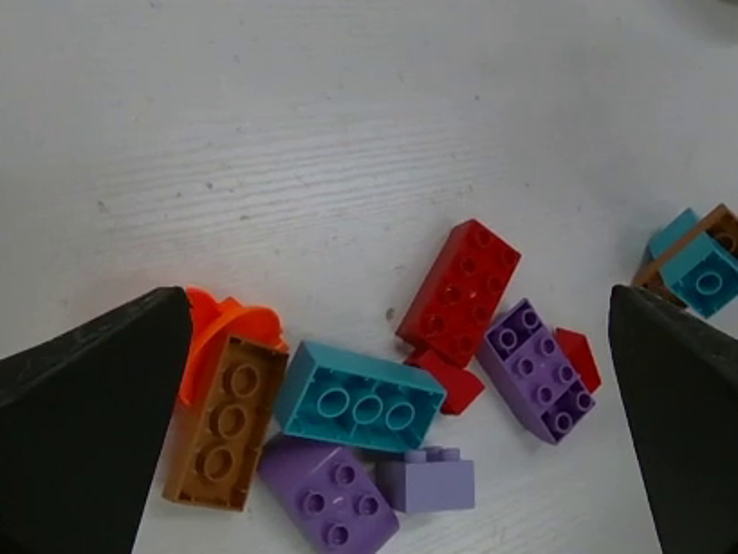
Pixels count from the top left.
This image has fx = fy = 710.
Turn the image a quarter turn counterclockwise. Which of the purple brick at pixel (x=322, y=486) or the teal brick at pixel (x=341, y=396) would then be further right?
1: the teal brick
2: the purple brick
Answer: 2
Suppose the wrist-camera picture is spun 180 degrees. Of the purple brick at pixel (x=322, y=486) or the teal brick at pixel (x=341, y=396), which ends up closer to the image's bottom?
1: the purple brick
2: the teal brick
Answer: 2
